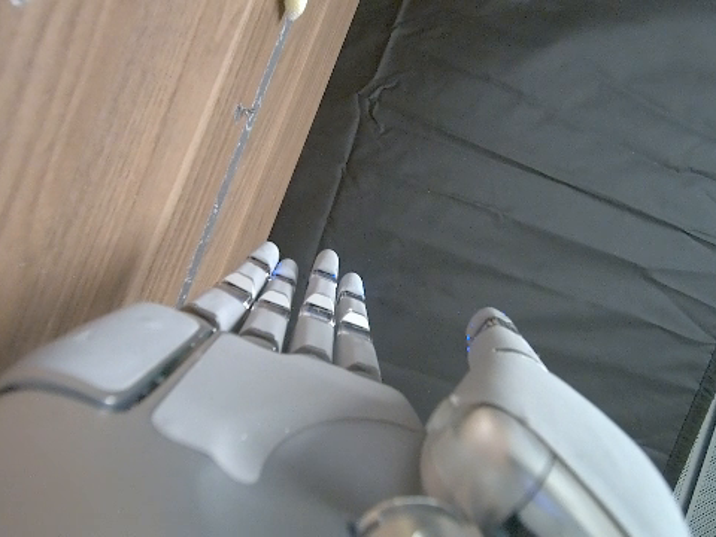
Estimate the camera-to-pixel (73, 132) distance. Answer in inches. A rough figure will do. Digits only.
5
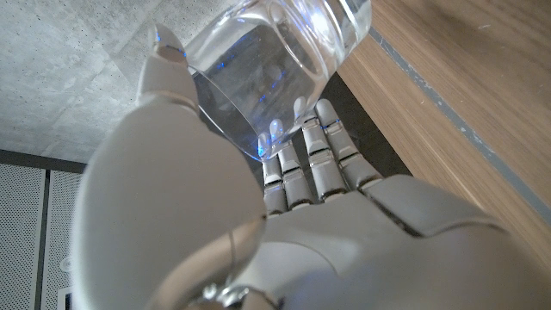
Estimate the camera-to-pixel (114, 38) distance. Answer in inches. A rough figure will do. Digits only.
33
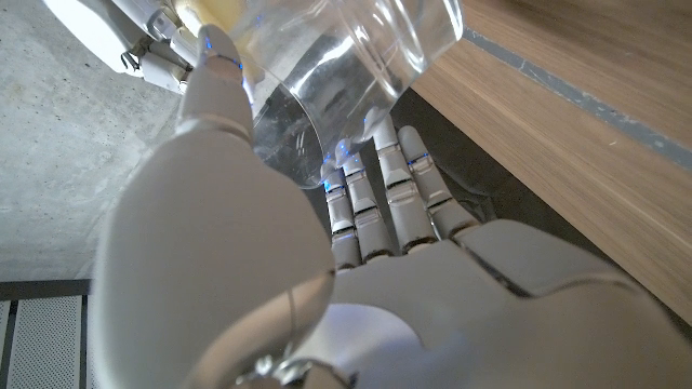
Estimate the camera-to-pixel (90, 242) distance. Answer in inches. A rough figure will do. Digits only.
42
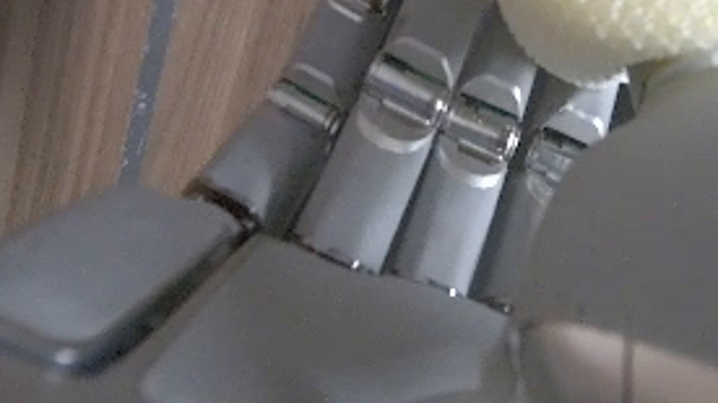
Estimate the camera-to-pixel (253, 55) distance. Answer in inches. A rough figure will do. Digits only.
16
